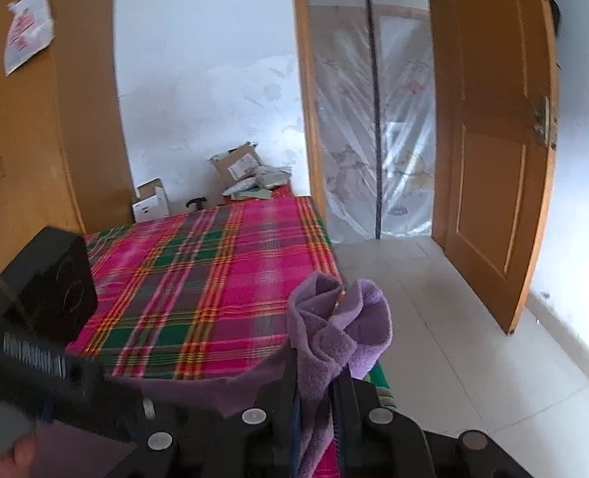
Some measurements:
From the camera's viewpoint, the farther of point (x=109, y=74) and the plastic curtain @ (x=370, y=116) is the plastic curtain @ (x=370, y=116).
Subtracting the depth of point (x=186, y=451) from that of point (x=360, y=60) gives 152.2 cm.
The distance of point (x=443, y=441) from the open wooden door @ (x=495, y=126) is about 141.6 cm.
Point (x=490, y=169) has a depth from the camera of 116.4 cm.
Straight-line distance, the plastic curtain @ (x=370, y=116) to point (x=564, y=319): 154.0 cm.
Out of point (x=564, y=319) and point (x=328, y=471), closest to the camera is point (x=328, y=471).
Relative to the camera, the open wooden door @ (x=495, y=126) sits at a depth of 106.3 cm.
